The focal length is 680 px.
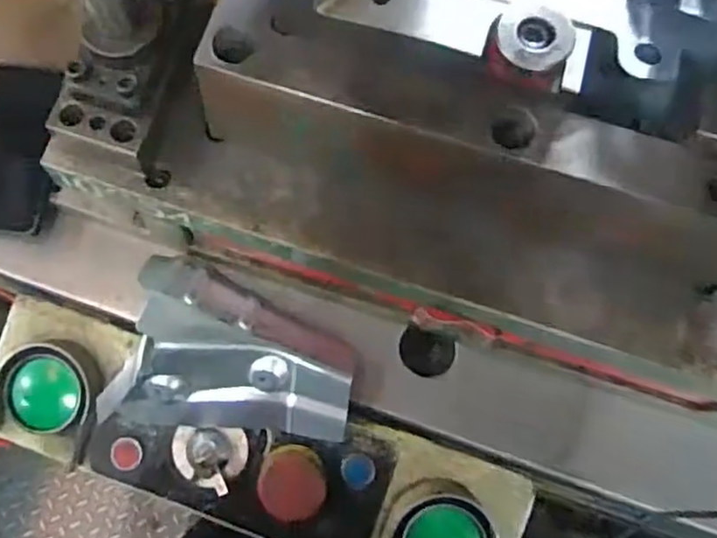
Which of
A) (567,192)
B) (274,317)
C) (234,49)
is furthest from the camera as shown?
(274,317)

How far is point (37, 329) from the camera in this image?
0.59 metres

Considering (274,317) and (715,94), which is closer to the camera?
(715,94)

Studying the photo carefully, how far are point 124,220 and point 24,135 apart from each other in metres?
0.13

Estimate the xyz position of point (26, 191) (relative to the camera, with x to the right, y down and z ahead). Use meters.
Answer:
(-0.305, -0.071, 0.581)

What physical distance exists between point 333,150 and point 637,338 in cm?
25.3

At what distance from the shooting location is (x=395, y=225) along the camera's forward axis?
0.50 meters

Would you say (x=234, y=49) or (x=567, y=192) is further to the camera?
(x=567, y=192)

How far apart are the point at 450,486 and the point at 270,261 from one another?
0.25m

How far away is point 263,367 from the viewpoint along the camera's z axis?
0.57 m

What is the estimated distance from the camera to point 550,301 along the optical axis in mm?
507

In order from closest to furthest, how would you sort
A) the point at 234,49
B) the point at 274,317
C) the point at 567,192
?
1. the point at 234,49
2. the point at 567,192
3. the point at 274,317

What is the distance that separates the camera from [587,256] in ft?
1.64

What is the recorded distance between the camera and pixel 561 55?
39.6 cm

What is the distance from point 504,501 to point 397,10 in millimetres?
427

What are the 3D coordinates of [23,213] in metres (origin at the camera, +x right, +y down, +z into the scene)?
(-0.307, -0.050, 0.579)

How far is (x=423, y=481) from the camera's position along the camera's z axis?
2.004 ft

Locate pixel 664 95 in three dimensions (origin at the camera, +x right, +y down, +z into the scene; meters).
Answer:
(0.195, -0.114, 0.473)

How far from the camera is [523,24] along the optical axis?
0.40 meters

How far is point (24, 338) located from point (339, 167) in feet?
1.09

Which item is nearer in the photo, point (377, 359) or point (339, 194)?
point (339, 194)

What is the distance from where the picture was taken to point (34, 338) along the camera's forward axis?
0.58 metres

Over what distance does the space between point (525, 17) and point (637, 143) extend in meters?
0.10
